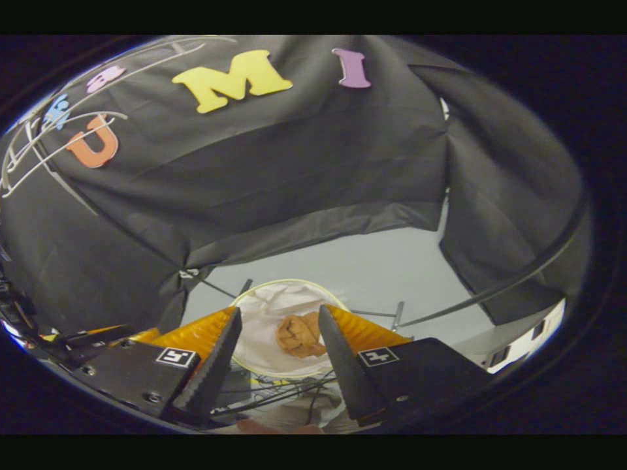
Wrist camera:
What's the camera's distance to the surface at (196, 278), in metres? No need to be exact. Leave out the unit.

1.01

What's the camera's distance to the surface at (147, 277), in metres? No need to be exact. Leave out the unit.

0.74

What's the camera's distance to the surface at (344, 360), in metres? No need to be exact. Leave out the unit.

0.08

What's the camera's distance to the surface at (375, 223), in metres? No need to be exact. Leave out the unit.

1.07

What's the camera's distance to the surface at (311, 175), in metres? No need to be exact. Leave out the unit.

0.86

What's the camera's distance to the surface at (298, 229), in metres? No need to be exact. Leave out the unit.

1.12

